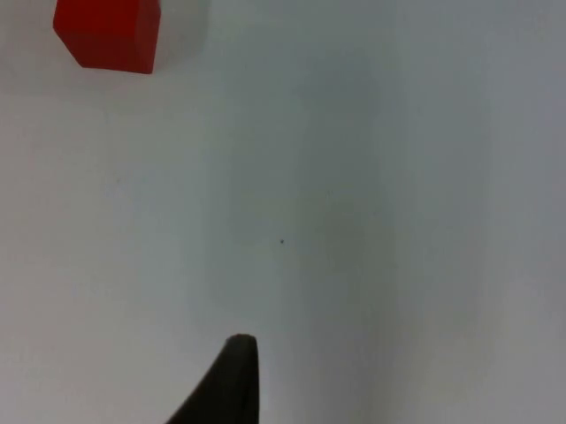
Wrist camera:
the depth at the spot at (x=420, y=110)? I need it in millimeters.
About 365 millimeters.
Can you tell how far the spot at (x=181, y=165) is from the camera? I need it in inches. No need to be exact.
Somewhere near 14 inches.
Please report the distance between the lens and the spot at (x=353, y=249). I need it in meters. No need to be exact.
Approximately 0.35 meters.
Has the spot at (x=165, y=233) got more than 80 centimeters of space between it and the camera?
no
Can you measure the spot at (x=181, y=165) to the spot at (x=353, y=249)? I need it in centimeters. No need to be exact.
It comes to 12 centimeters.
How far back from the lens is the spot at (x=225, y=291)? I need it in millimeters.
338 millimeters, roughly.
